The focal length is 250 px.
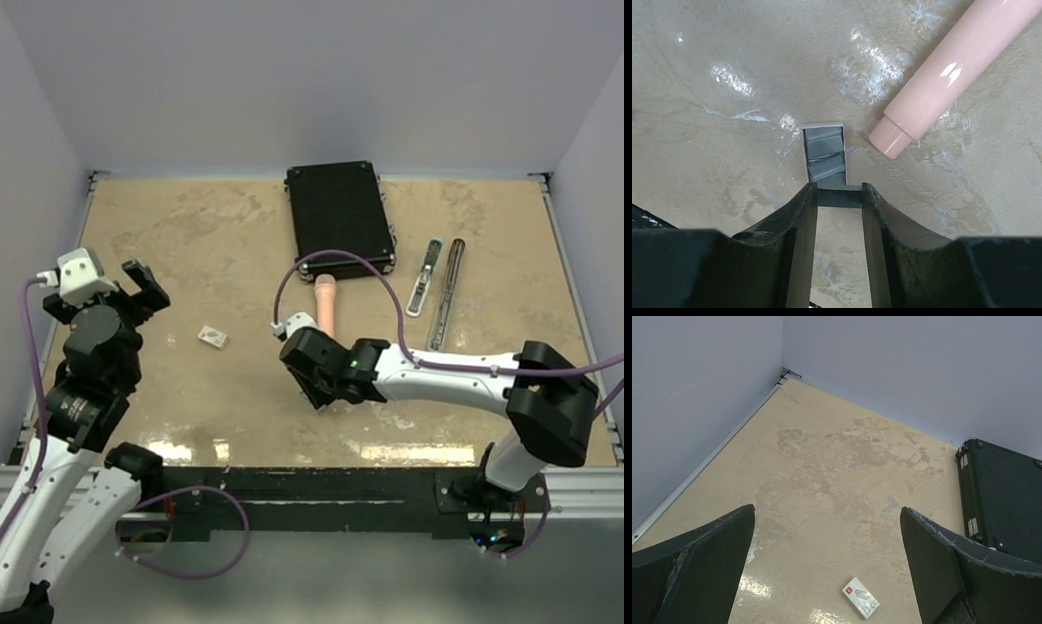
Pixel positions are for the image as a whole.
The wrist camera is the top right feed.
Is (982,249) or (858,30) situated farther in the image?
(858,30)

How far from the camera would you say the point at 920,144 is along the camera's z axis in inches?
7.72

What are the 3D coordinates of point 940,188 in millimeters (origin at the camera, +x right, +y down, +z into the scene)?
(82, 26, 209)

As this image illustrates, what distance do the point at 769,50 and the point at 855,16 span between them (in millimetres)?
62

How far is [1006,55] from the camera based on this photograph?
0.581 ft

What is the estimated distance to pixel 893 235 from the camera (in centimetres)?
7.2

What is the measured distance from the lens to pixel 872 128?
0.624 feet

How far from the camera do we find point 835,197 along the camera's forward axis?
151 millimetres

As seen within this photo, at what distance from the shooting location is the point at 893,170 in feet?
0.664

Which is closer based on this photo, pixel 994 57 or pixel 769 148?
pixel 994 57

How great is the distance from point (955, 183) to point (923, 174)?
0.029 metres

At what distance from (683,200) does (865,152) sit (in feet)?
0.499

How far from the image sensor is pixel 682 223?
21.0 centimetres

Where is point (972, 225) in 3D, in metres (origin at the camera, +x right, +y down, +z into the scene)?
(0.116, 0.060, 0.222)

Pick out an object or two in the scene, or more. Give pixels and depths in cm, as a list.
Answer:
- pink handle (946,71): 15.3 cm
- staples (824,154): 18.7 cm
- table (709,140): 18.8 cm

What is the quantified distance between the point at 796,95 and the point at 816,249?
134 mm

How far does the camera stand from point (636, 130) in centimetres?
18.4

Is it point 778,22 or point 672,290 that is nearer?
point 672,290
